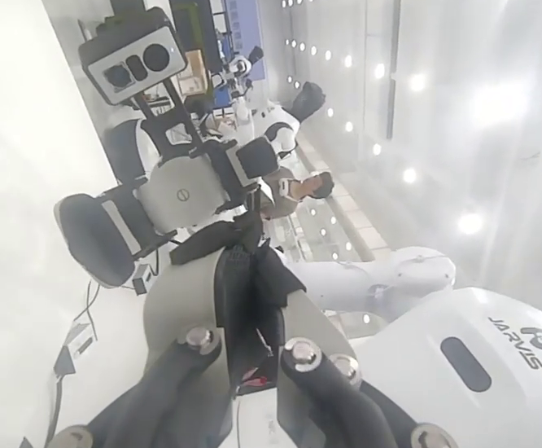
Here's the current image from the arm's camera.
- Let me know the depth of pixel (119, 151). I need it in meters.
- roughly 2.361m
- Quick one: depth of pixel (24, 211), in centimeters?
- roughly 45.3cm
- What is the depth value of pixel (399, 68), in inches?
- roughly 241.1in
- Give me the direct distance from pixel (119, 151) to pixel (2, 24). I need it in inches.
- roughly 77.1in
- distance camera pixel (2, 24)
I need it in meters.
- roughly 0.511m
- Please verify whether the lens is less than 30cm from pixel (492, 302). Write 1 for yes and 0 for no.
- 0
